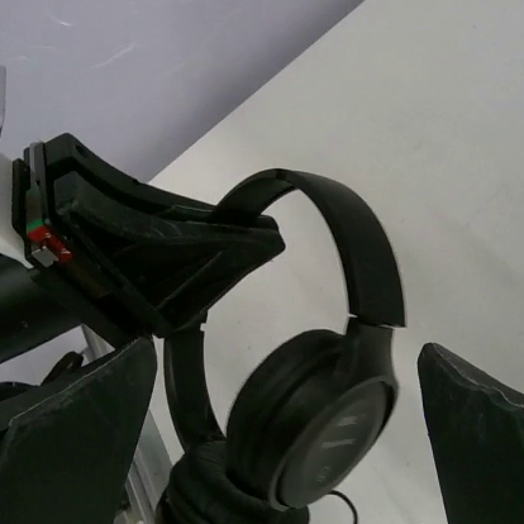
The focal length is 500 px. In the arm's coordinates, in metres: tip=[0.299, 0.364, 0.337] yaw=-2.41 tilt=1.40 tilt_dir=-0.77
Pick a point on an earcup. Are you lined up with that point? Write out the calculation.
Earcup: pixel (313, 349)
Spot straight below the gripper: (315, 380)
Error right in the picture ≈ -0.001 m
Error up in the picture ≈ 0.012 m
Picture right, in the arm's axes = (cos(yaw), sin(yaw)) = (cos(-2.41), sin(-2.41)) = (-0.744, -0.668)
Picture up, in the arm's axes = (-sin(yaw), cos(yaw)) = (0.668, -0.744)
Move = error right × picture right + error up × picture up = -0.001 × (-0.744, -0.668) + 0.012 × (0.668, -0.744) = (0.009, -0.008) m
Target = tip + move = (0.299, 0.364) + (0.009, -0.008) = (0.308, 0.356) m
Length of the move = √(0.009² + (-0.008)²) = 0.012 m
Lined up (within 0.02 m)? 0.012 < 0.02, so yes
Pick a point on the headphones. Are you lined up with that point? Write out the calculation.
Headphones: pixel (310, 411)
Spot straight below the gripper: (315, 380)
Error right in the picture ≈ -0.002 m
Error up in the picture ≈ -0.011 m
Picture right, in the arm's axes = (cos(yaw), sin(yaw)) = (cos(-2.41), sin(-2.41)) = (-0.744, -0.668)
Picture up, in the arm's axes = (-sin(yaw), cos(yaw)) = (0.668, -0.744)
Move = error right × picture right + error up × picture up = -0.002 × (-0.744, -0.668) + (-0.011) × (0.668, -0.744) = (-0.006, 0.010) m
Target = tip + move = (0.299, 0.364) + (-0.006, 0.010) = (0.293, 0.374) m
Length of the move = √((-0.006)² + 0.010²) = 0.012 m
Lined up (within 0.02 m)? 0.012 < 0.02, so yes
